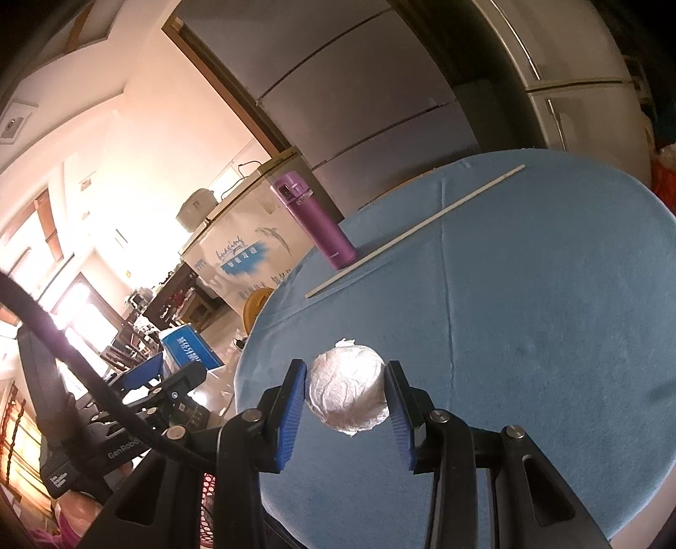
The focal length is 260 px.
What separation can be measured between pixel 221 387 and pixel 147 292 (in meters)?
3.099

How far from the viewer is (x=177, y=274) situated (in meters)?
2.094

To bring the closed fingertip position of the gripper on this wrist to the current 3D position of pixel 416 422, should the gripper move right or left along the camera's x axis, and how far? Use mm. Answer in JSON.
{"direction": "right", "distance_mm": 22}

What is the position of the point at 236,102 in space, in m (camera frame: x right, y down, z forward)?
(-0.707, -1.305, 1.269)

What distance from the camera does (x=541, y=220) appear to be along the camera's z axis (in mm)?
297

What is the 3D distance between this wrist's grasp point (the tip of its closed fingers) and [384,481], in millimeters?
163

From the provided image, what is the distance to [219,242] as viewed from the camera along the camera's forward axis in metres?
1.360

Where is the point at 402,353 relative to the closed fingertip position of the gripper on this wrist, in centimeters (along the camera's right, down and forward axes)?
(7.2, 3.2, 17.6)

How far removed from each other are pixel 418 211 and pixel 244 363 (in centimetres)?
49.4

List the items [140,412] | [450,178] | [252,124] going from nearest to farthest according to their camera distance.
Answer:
[140,412] → [450,178] → [252,124]

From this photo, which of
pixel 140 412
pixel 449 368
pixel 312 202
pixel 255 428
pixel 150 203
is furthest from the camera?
pixel 150 203

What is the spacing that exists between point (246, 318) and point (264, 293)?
0.171 metres

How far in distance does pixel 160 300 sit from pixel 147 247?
1446mm

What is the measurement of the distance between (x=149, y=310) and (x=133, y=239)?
1.814m

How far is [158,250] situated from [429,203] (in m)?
3.364

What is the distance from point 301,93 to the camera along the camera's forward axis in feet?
2.091

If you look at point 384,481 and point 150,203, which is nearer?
point 384,481

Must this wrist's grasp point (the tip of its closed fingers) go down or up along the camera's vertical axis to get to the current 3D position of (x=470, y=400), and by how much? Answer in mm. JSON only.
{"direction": "down", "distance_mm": 62}

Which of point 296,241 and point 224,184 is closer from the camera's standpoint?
point 296,241

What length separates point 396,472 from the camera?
20.3cm

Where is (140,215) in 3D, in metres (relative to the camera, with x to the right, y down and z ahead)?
(-2.450, -0.999, 2.333)

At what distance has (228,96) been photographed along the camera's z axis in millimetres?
1236

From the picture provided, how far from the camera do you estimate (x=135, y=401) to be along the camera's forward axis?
0.139 meters

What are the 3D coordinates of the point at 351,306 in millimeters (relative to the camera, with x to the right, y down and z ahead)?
(17, 16, 434)

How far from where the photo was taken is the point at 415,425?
0.071 metres

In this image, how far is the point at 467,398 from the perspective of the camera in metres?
0.216

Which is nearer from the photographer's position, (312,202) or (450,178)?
(312,202)
